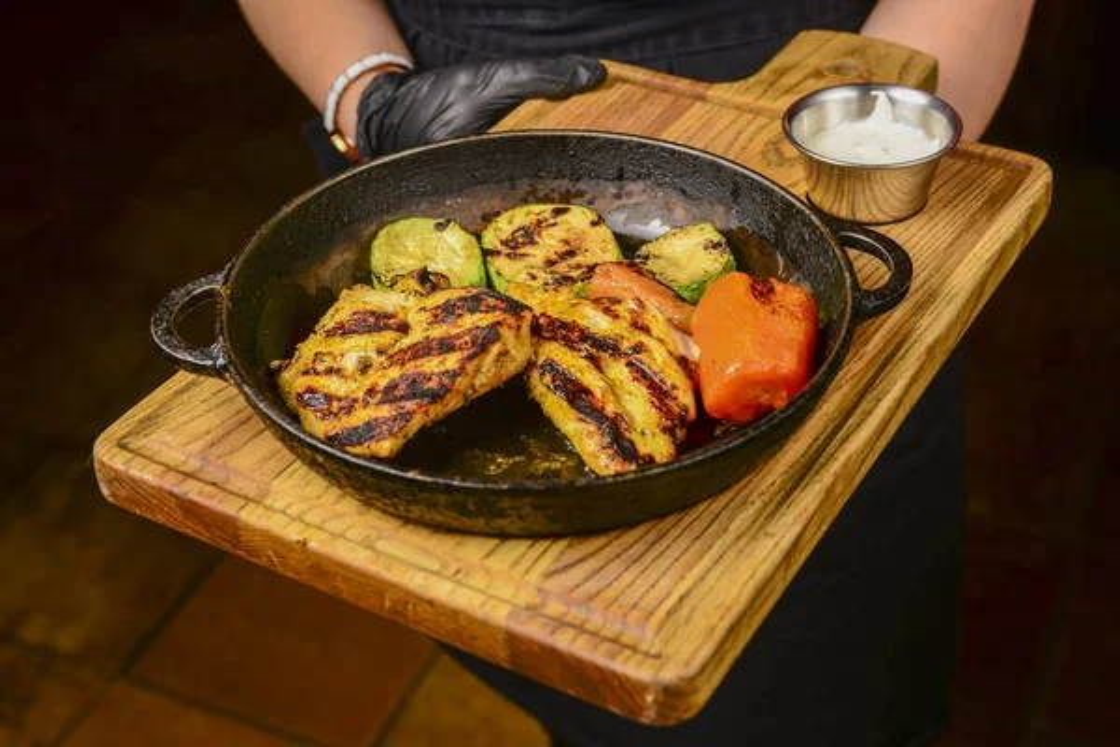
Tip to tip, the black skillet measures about 27.7 cm.
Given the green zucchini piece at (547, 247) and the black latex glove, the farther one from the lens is the black latex glove.
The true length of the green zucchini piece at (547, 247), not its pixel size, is 5.3 cm.
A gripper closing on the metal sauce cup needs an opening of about 6.3 cm.
